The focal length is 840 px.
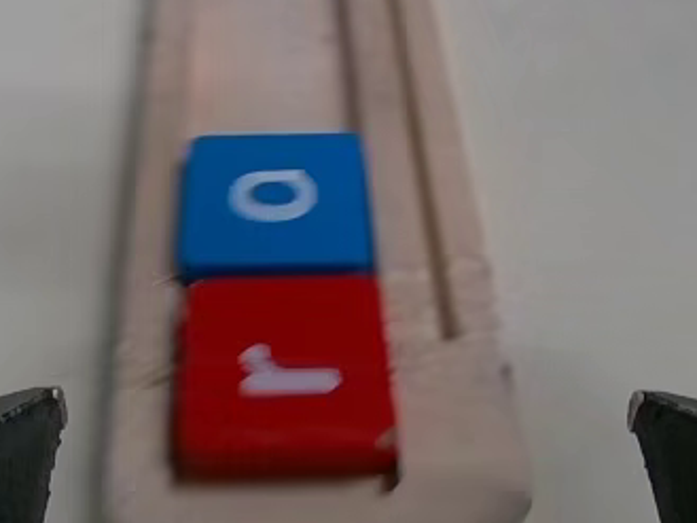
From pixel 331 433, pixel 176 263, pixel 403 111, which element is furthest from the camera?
pixel 403 111

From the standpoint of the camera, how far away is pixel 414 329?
134 mm

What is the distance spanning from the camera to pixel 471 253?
0.15m

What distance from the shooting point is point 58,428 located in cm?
9.5

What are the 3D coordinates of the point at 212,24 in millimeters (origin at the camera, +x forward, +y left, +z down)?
(189, 30, -52)

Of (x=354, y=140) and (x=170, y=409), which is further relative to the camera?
(x=354, y=140)

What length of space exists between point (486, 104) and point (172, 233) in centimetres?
7.3

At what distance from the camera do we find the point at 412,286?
0.14 meters

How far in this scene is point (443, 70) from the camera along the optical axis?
182mm

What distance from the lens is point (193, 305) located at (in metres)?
0.13

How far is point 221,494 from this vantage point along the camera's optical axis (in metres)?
0.11

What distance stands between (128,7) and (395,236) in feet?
0.31

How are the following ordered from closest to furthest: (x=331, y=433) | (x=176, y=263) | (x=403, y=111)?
(x=331, y=433)
(x=176, y=263)
(x=403, y=111)

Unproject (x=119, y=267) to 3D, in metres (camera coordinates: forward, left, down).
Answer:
(0.146, 0.040, 0.001)

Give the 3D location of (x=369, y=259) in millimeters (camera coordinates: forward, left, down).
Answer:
(138, -3, 0)

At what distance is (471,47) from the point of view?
190 mm

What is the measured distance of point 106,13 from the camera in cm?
19.3

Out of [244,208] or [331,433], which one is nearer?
[331,433]

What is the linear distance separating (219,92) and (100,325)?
0.198ft

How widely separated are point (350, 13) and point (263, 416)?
10.9 cm

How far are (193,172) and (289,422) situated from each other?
0.05m

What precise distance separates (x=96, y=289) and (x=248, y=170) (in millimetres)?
34

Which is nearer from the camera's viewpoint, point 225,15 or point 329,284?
point 329,284
